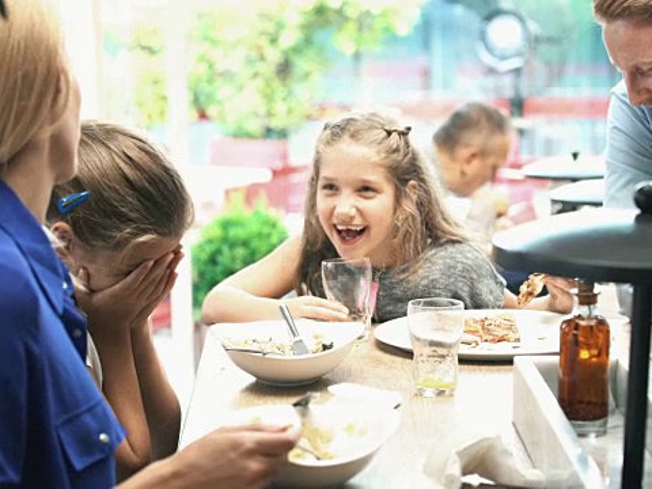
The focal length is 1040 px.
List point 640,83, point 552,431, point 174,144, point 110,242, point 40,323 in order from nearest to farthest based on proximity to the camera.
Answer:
point 40,323 < point 552,431 < point 110,242 < point 640,83 < point 174,144

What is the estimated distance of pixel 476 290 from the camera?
93.1 inches

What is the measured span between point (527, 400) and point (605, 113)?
3305 millimetres

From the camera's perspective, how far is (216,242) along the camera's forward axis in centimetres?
440

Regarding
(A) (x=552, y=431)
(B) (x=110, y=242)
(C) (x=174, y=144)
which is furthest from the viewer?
(C) (x=174, y=144)

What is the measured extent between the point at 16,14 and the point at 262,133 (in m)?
3.49

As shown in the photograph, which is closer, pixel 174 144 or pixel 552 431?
pixel 552 431

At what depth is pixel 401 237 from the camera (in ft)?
7.96

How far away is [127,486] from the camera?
1.15m

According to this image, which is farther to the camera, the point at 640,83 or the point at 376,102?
the point at 376,102

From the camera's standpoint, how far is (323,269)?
6.61ft

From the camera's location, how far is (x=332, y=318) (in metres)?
1.98

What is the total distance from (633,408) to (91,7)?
3.25 meters

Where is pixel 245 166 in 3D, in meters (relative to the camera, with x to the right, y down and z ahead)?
(-0.36, -0.34, 4.59)

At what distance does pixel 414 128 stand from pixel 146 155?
3.42 feet

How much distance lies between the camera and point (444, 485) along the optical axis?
1.26 m

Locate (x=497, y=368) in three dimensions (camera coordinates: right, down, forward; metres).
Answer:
(0.30, 0.21, 1.81)

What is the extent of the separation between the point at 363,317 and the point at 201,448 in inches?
34.8

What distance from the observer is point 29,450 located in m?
1.09

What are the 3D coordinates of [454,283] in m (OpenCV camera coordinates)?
(0.29, 0.09, 2.36)

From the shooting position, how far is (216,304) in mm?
2252

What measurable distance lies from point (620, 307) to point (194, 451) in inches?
55.5

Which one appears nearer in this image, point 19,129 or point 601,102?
point 19,129
